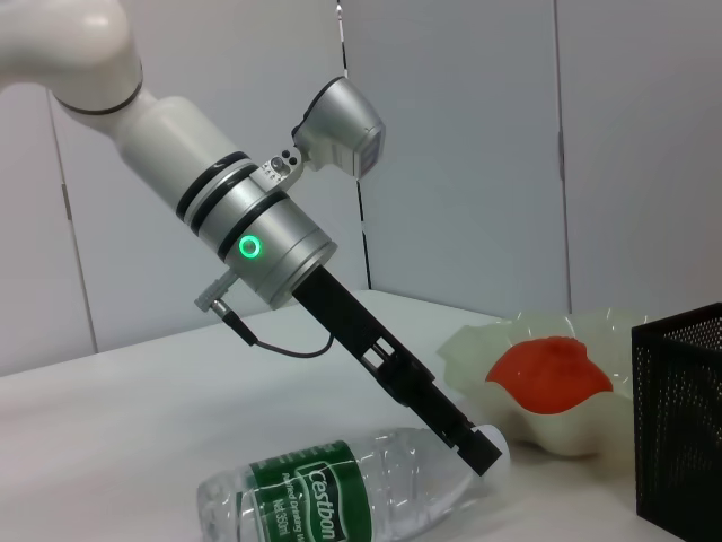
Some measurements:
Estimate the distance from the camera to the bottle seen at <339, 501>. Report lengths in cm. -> Its depth is about 35.6 cm.
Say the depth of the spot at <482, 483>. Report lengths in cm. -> Close to 38.2 cm.
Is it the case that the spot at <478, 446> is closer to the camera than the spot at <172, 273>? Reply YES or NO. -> YES
